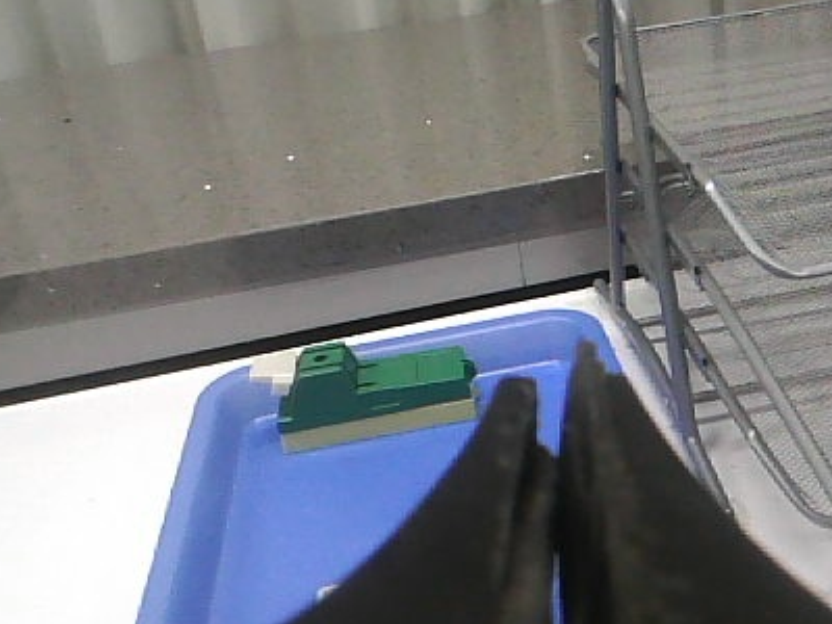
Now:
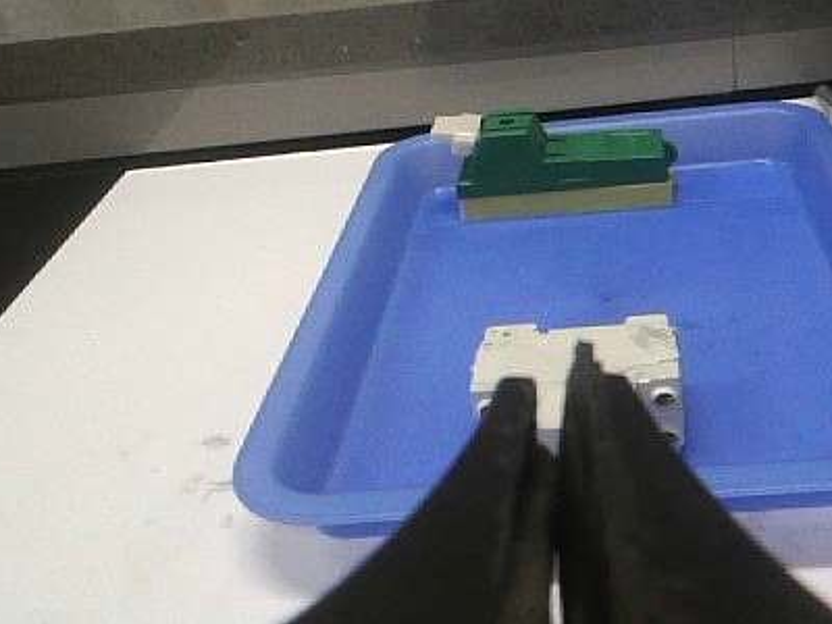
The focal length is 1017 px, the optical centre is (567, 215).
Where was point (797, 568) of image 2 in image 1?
out of view
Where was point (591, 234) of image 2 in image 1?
[405, 454]
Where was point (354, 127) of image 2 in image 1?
[168, 353]
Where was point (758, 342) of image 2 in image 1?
hidden
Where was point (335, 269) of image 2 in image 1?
[169, 532]
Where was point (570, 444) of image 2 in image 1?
on the gripper
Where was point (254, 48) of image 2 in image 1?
[66, 293]
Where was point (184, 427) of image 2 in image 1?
out of view
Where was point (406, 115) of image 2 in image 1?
[219, 336]
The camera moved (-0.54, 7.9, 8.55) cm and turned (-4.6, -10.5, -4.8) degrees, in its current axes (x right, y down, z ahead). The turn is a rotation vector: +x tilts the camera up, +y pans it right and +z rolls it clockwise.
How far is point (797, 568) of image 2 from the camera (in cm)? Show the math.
Match in image 1: out of view, so can't triangulate
Depth by eye ≈ 32.4 cm
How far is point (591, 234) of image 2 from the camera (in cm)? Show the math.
Match in image 1: (405, 454)
Lens distortion: small
Without the rotation = (405, 454) rotated by (4.6, 10.5, 4.8) degrees = (578, 360)
Shift in y = 360 - 234 = 126 px
Pixels from centre = 360 - 215 = 145 px
Depth = (focal length · move down - pixels from centre · move ahead) / shift = (1017 · 7.9 - 145 · 8.55) / 126 = (8034.3 - 1239.75) / 126 = 6794.55 / 126 = 53.9 cm
